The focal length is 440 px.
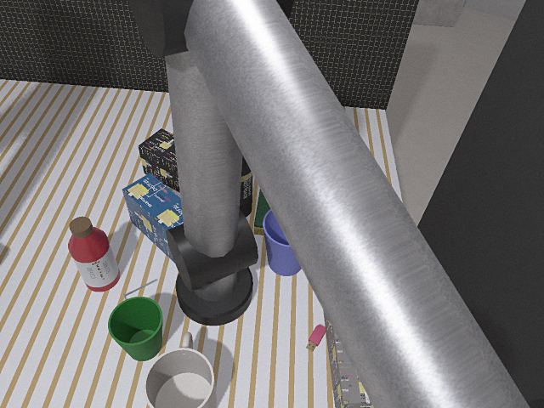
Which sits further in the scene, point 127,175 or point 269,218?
point 127,175

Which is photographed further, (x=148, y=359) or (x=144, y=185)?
(x=144, y=185)

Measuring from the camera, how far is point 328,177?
0.804 ft

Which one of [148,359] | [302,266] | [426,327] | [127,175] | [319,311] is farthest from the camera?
[127,175]

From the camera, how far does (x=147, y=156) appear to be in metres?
0.862

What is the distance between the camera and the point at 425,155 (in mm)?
2274

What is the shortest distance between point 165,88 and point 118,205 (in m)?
0.409

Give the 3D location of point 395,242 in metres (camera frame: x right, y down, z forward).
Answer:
(0.066, 0.021, 0.234)

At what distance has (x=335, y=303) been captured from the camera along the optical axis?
241 millimetres

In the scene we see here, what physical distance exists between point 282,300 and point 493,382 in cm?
53.3

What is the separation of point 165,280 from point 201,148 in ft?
1.257

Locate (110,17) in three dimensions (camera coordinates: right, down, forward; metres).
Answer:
(-0.365, -0.422, 0.997)

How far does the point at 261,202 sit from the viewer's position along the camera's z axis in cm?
83.7

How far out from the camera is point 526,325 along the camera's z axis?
0.814 meters

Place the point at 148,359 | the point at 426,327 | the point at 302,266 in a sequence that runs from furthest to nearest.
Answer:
the point at 148,359, the point at 302,266, the point at 426,327

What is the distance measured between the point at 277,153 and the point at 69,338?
56.8 cm

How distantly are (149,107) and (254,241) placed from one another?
592 millimetres

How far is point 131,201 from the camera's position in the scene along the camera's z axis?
75.8cm

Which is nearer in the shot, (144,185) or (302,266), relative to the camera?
(302,266)

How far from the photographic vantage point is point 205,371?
0.613 metres

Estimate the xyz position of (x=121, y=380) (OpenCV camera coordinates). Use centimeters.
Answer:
(-21.6, 25.4, 63.4)

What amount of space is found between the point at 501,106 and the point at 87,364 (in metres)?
0.952

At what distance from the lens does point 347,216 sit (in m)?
0.238
